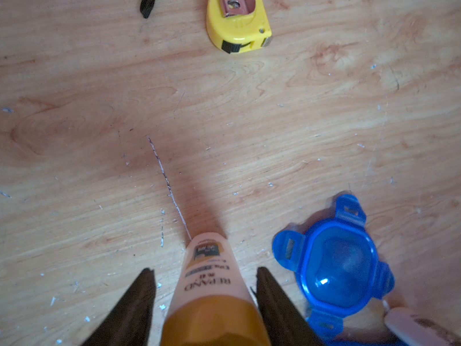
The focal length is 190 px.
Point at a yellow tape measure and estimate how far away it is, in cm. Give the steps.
Position in the image: (239, 27)
Endpoints: (205, 26), (270, 26)
Size in pixels = 270 - 205 = 65 px
Real size ≈ 6.1 cm
Distance = focal length * real size / size in pixels = 190 * 6.1 / 65 = 17.8 cm
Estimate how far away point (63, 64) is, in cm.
18.1
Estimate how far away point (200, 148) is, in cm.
18.9
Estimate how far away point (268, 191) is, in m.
0.193
